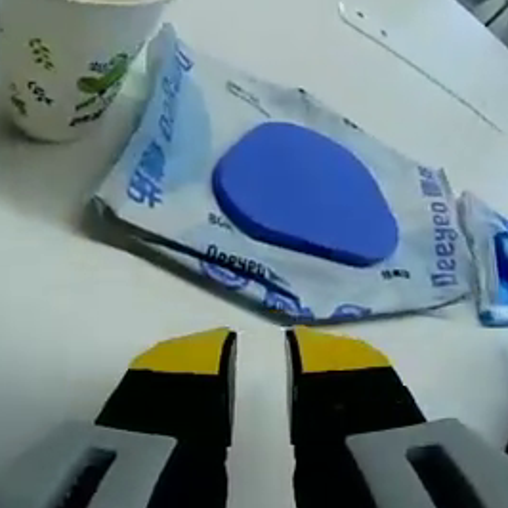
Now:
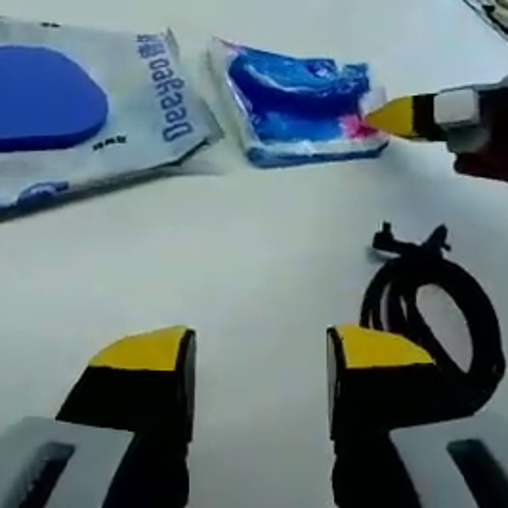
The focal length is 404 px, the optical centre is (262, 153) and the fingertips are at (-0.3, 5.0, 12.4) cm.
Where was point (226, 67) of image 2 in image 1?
[488, 233]
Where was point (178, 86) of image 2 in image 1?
[452, 238]
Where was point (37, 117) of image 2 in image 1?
[342, 228]
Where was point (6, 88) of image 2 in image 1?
[318, 185]
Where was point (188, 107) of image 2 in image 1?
[457, 261]
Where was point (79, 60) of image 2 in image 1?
[374, 174]
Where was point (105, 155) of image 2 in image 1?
[395, 287]
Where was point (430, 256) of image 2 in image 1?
out of view
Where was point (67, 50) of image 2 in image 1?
[365, 159]
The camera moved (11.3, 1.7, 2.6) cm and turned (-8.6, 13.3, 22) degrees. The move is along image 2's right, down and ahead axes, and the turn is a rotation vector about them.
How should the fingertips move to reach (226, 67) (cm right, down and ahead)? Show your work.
Match in image 1: (488, 233)
Lens distortion: too large to triangulate
Depth by eye ≈ 24.3 cm
Right of the camera = (x - centre x) * depth / focal length = (226 - 262) * 24.3 / 404 = -2.2 cm
Down from the camera = (y - centre y) * depth / focal length = (67 - 153) * 24.3 / 404 = -5.2 cm
Offset = (right, down, depth) - fingertips = (-2.2, -5.2, 24.3) - (-0.3, 5.0, 12.4) = (-1.9, -10.2, 11.9) cm
Between the fingers? no
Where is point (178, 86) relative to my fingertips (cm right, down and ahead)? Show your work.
Match in image 1: (452, 238)
Lens distortion: too large to triangulate
Depth by eye ≈ 21.9 cm
Right of the camera ≈ -4.7 cm
Down from the camera ≈ -3.7 cm
Offset = (right, down, depth) - fingertips = (-4.7, -3.7, 21.9) - (-0.3, 5.0, 12.4) = (-4.4, -8.7, 9.5) cm
Between the fingers? no
